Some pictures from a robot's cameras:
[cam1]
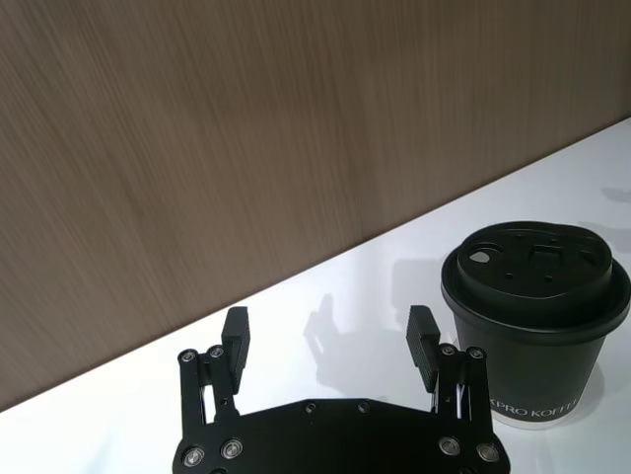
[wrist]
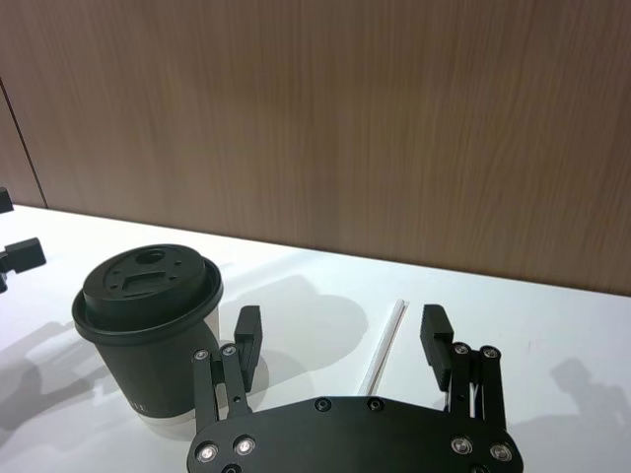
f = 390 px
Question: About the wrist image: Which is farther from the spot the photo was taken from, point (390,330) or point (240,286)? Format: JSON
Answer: {"result": "point (240,286)"}

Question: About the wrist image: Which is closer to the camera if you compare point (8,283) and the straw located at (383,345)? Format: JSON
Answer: {"result": "straw located at (383,345)"}

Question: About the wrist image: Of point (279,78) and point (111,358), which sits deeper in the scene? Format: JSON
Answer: {"result": "point (279,78)"}

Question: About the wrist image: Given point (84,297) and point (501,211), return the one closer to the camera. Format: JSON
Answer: {"result": "point (84,297)"}

